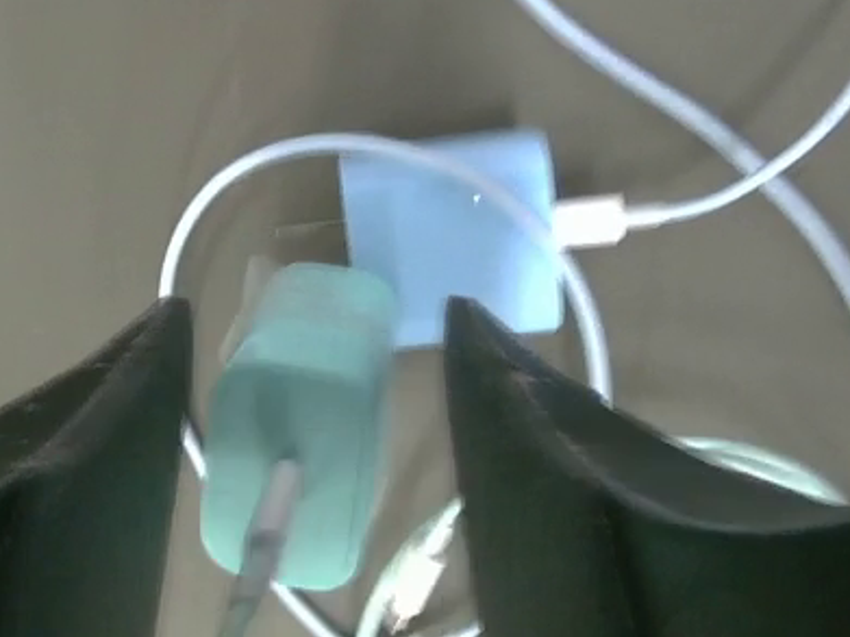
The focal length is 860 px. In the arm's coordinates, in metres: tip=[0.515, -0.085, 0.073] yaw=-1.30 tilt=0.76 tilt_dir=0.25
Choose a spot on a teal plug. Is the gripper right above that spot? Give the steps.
Teal plug: pixel (303, 388)
Going straight down, the gripper lands at: (317, 316)
Error right in the image ≈ -0.003 m
Error up in the image ≈ -0.006 m
Image right, in the arm's axes = (cos(yaw), sin(yaw)) = (cos(-1.30), sin(-1.30)) = (0.267, -0.964)
Image up, in the arm's axes = (-sin(yaw), cos(yaw)) = (0.964, 0.267)
Move = error right × image right + error up × image up = -0.003 × (0.267, -0.964) + (-0.006) × (0.964, 0.267) = (-0.007, 0.001) m
New position = tip + move = (0.515, -0.085) + (-0.007, 0.001) = (0.508, -0.084) m
Length of the move = √((-0.007)² + 0.001²) = 0.007 m
Lined up (within 0.02 m)? 0.007 < 0.02, so yes
